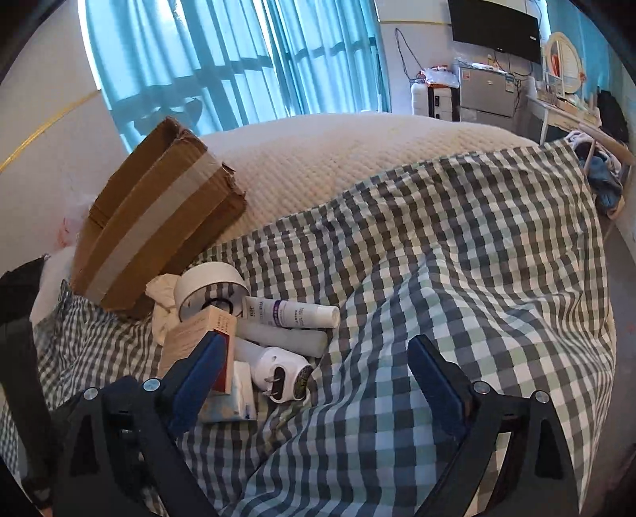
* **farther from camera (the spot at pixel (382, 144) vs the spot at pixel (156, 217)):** The spot at pixel (382, 144).
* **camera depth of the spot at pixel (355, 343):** 19 cm.
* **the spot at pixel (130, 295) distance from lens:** 27 cm.
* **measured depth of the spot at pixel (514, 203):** 17 cm.
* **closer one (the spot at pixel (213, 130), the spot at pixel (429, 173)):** The spot at pixel (429, 173).
